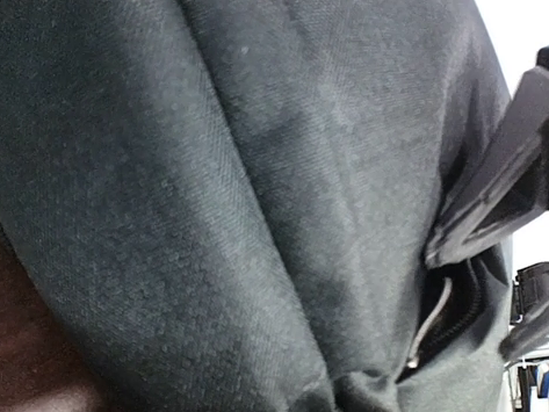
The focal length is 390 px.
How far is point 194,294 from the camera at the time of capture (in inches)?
2.75

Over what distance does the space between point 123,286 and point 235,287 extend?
0.073 ft

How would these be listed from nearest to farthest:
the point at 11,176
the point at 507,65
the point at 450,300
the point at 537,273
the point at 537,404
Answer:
1. the point at 11,176
2. the point at 450,300
3. the point at 537,273
4. the point at 507,65
5. the point at 537,404

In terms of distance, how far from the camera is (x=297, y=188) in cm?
8.1

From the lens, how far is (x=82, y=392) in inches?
3.80

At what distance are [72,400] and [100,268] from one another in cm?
5.5

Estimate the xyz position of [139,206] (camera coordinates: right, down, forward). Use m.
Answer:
(-0.024, 0.000, 0.068)

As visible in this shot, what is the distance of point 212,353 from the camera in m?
0.071

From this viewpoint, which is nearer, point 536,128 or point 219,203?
point 219,203

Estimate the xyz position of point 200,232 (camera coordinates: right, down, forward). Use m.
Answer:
(-0.013, 0.005, 0.069)

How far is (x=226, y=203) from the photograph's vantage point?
0.072 m

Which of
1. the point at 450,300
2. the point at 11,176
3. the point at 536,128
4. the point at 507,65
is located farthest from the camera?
the point at 507,65

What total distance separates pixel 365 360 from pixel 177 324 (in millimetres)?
47

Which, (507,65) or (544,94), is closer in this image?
(544,94)

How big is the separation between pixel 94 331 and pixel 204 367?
0.026 meters

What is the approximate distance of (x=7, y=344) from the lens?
3.32 inches

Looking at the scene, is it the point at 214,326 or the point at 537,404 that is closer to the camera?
the point at 214,326

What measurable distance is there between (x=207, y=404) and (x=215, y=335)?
0.017 meters

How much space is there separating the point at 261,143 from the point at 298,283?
0.031m

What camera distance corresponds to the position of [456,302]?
0.122m

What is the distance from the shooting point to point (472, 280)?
0.126 metres

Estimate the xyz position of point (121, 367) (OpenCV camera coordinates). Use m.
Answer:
(-0.035, 0.035, 0.078)

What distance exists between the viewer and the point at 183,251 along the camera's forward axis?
69 mm
